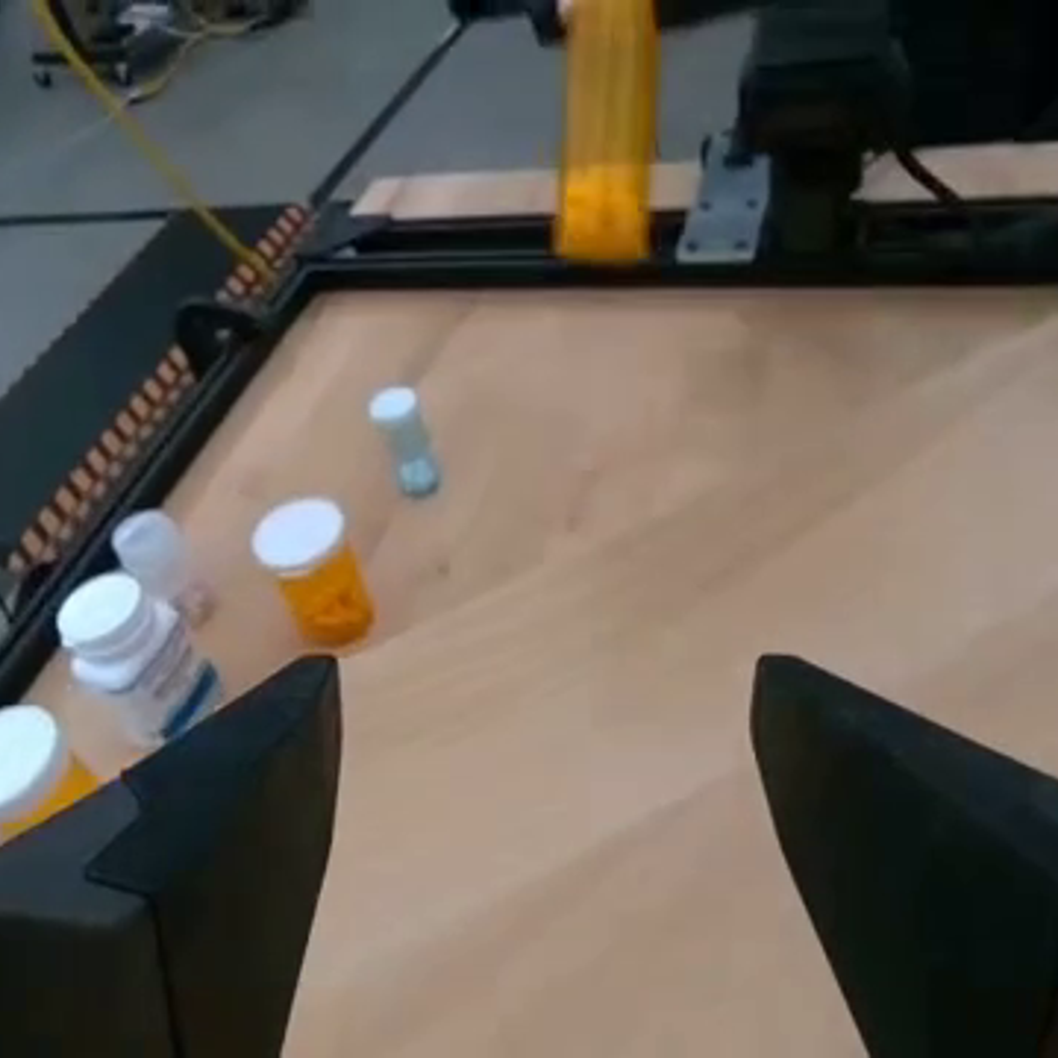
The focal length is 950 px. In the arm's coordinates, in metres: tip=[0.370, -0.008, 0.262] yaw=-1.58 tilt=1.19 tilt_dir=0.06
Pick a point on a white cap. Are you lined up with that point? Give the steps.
White cap: pixel (10, 759)
Spot straight below the gripper: below the image
Gap right in the image ≈ -0.118 m
Gap up in the image ≈ 0.050 m
Image right, in the arm's axes = (cos(yaw), sin(yaw)) = (cos(-1.58), sin(-1.58)) = (-0.009, -1.000)
Image up, in the arm's axes = (-sin(yaw), cos(yaw)) = (1.000, -0.009)
Move = gap right · image right + gap up · image up = -0.118 · (-0.009, -1.000) + 0.050 · (1.000, -0.009) = (0.051, 0.118) m
Target = tip + move = (0.370, -0.008) + (0.051, 0.118) = (0.421, 0.110) m
Length of the move = √(0.051² + 0.118²) = 0.129 m
Lined up (within 0.02 m)? 0.129 ≥ 0.02, so no
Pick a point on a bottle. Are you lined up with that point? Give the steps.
Bottle: pixel (139, 662)
Spot straight below the gripper: below the image
Gap right in the image ≈ -0.191 m
Gap up in the image ≈ 0.206 m
Image right, in the arm's axes = (cos(yaw), sin(yaw)) = (cos(-1.58), sin(-1.58)) = (-0.009, -1.000)
Image up, in the arm's axes = (-sin(yaw), cos(yaw)) = (1.000, -0.009)
Move = gap right · image right + gap up · image up = -0.191 · (-0.009, -1.000) + 0.206 · (1.000, -0.009) = (0.208, 0.189) m
Target = tip + move = (0.370, -0.008) + (0.208, 0.189) = (0.578, 0.181) m
Length of the move = √(0.208² + 0.189²) = 0.281 m
Lined up (within 0.02 m)? 0.281 ≥ 0.02, so no
